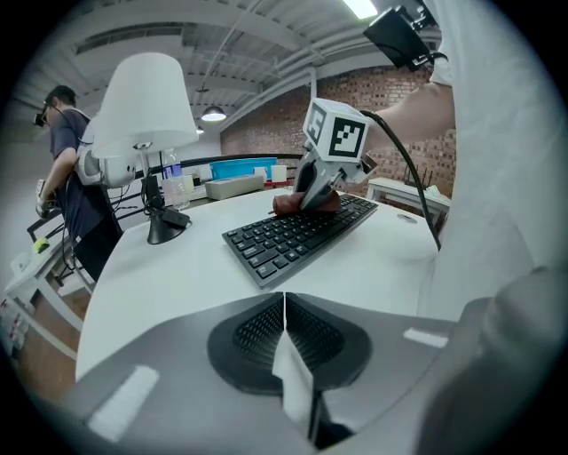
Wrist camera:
### Which is more close to camera, the surface at <254, 126> or the surface at <369, 336>?
The surface at <369, 336>, I think.

### Between the surface at <232, 121> and the surface at <287, 144>, which is nearer the lens?
That would be the surface at <287, 144>.

### I need to know if the surface at <268, 146> is closer than 7 m to the camera. (yes/no)
Yes.

### Need to know how much deeper the surface at <212, 154> is than the surface at <398, 226>.
My estimate is 4.73 m.

